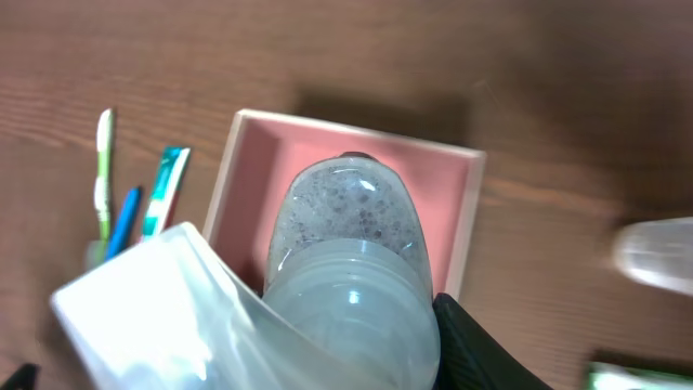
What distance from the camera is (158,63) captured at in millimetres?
414

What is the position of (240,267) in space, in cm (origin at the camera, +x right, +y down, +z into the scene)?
(-10.1, 7.2, 34.5)

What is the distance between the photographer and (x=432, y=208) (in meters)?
0.34

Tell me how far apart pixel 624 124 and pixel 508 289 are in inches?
7.26

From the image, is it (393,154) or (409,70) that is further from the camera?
(409,70)

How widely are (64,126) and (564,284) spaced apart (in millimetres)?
577

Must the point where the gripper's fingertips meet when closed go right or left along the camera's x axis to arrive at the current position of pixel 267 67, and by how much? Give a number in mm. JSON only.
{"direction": "left", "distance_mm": 83}

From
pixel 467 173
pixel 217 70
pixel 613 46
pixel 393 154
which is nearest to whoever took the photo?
pixel 467 173

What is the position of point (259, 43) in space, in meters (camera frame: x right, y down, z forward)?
(-0.094, -0.168, 0.393)

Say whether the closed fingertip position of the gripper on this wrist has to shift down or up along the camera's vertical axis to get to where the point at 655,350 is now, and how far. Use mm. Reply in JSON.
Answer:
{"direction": "down", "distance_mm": 97}

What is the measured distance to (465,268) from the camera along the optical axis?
0.33 meters

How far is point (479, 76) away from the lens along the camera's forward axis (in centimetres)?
34.6

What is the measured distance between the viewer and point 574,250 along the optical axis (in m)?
0.31

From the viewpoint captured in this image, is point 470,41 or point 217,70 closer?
point 470,41

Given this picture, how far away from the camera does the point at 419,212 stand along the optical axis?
0.34 metres

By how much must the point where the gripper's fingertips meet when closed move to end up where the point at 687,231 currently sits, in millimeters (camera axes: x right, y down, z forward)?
(221, -11, 129)

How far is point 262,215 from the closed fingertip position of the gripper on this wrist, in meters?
0.28

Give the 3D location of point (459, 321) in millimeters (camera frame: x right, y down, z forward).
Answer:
(26, 28, 77)

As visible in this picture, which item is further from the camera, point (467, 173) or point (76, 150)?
point (76, 150)

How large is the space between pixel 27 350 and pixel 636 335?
623 mm

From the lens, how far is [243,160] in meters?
0.30

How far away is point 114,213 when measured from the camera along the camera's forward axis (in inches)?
15.76

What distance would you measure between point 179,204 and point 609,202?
426 millimetres

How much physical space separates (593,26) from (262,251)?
39.2 cm

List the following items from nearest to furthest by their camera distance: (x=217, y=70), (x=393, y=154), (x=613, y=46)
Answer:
(x=393, y=154)
(x=613, y=46)
(x=217, y=70)

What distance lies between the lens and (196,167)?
38.9cm

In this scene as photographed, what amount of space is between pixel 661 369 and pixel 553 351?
0.265ft
